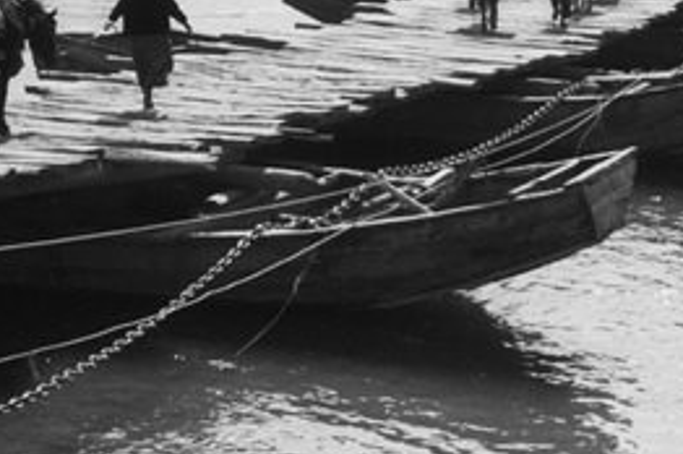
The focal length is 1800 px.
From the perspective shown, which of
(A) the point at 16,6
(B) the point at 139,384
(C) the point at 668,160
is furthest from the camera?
(C) the point at 668,160

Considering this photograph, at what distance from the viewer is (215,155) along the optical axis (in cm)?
1475

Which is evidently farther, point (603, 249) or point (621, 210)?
point (603, 249)

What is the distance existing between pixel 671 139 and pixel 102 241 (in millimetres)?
7740

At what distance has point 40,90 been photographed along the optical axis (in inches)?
695

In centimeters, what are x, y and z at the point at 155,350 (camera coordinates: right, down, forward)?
(-145, 96, 1411)

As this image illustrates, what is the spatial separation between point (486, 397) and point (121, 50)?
7.79m

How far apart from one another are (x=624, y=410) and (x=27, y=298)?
5.23 metres

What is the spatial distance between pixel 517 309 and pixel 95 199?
12.0 feet

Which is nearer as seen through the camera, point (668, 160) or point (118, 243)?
point (118, 243)

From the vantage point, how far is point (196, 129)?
15.6 m

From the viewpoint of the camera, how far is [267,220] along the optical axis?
14.5m

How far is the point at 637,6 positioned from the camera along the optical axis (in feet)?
77.7

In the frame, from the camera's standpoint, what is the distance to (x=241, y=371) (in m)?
13.6

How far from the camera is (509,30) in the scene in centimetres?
2184

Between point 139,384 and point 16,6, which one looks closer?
point 139,384

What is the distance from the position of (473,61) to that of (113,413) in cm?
794

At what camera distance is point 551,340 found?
14499 millimetres

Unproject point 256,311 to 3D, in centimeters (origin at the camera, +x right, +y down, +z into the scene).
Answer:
(-69, 69, 1479)

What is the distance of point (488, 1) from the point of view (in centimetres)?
2161

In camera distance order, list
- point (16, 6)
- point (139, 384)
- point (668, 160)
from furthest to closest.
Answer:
point (668, 160) > point (16, 6) > point (139, 384)

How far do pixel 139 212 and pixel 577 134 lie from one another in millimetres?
5729

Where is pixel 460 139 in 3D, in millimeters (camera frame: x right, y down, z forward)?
(1285, -945, 19441)
